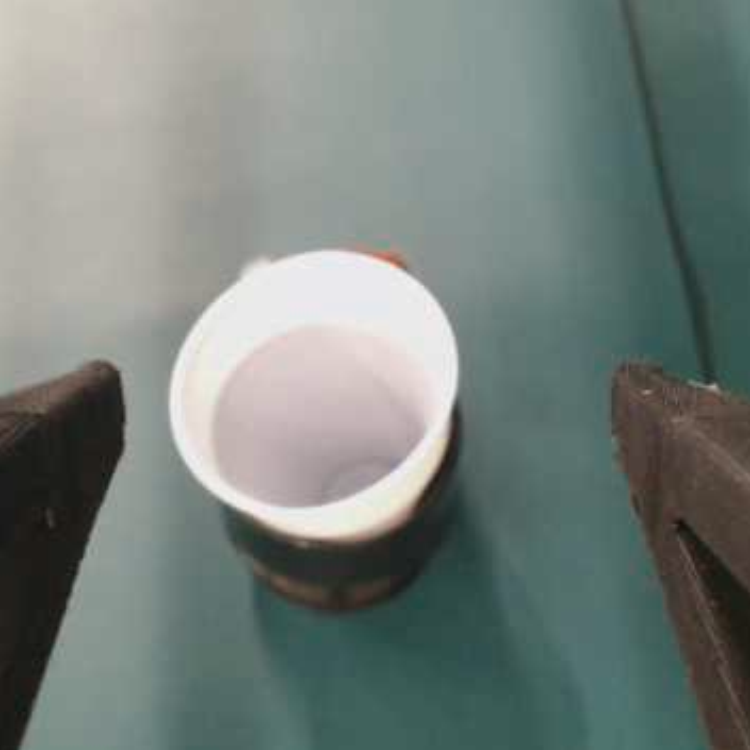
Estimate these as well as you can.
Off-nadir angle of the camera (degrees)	29 deg
